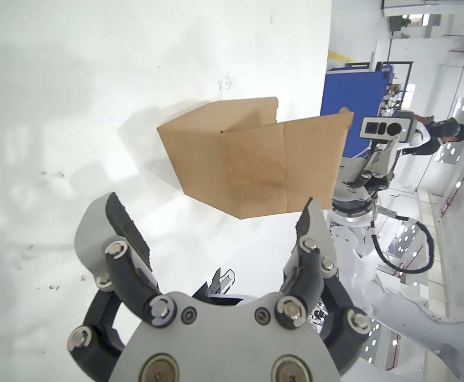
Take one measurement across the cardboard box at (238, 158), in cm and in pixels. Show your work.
Real span ≈ 14.3 cm
Opposite edges: (172, 163), (342, 152)
Apparent span = √((342 - 172)² + (163 - 152)²) = 170 px
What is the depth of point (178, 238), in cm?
21.6
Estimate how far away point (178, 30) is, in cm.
14.2
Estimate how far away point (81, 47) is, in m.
0.099
